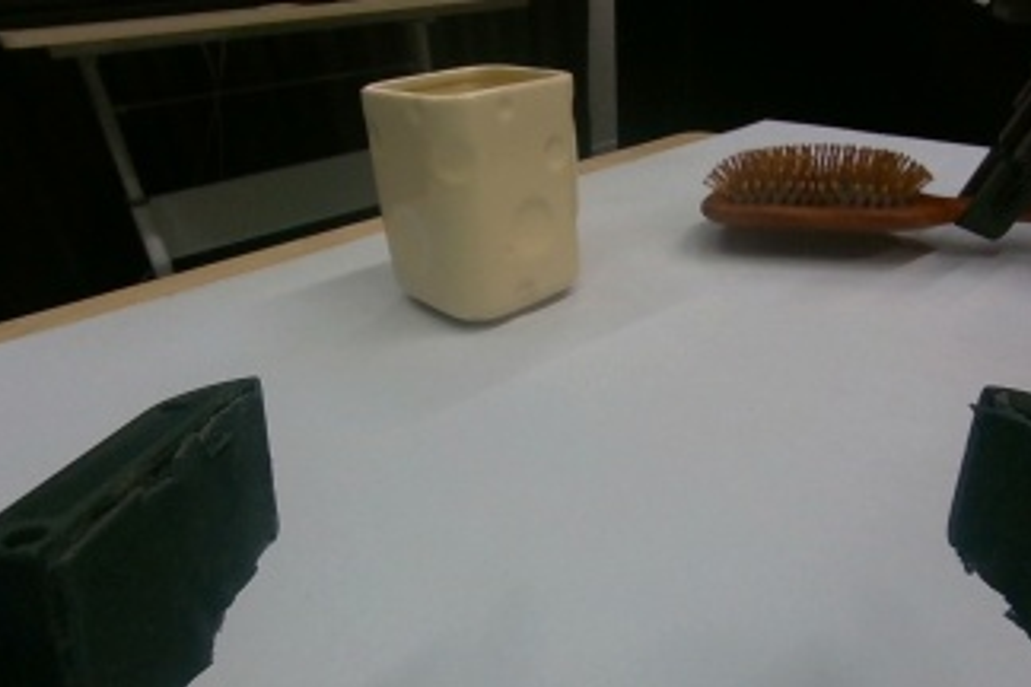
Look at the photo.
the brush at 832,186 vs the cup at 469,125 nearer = the cup
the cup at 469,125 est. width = 9.7 cm
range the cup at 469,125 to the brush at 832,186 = 21.7 cm
